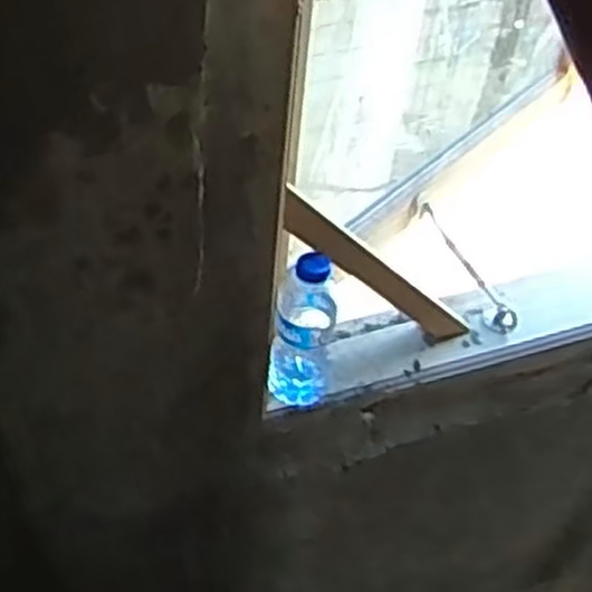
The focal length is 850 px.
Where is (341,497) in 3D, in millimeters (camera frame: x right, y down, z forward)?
(44, 216, 954)

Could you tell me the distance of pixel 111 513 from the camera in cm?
81.7

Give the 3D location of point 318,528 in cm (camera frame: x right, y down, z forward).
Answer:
(2.1, 25.7, 97.9)

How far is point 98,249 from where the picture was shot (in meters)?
0.602

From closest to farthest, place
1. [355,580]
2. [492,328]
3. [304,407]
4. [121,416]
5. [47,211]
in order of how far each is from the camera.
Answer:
[47,211] < [121,416] < [304,407] < [492,328] < [355,580]

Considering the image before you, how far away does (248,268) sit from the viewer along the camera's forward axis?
697 millimetres

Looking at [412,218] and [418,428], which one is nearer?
[418,428]

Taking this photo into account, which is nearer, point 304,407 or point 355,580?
point 304,407

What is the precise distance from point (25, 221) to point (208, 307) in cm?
18.6

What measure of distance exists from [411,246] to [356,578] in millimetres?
400

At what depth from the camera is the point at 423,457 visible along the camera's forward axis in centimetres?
97.0

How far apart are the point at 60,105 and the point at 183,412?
1.082 ft

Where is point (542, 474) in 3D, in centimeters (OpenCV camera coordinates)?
(28.8, 21.2, 110.7)

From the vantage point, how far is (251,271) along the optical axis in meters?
0.703

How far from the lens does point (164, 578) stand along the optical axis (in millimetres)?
936

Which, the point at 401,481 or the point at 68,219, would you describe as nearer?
the point at 68,219

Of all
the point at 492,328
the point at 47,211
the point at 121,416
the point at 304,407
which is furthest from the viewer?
the point at 492,328

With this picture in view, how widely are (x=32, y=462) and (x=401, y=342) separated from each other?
40.9 centimetres

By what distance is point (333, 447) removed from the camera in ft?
2.959

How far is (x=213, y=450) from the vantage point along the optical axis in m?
0.810

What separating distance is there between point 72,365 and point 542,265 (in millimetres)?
651

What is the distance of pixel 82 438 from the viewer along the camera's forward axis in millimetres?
722

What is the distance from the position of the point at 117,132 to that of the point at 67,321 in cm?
16.5
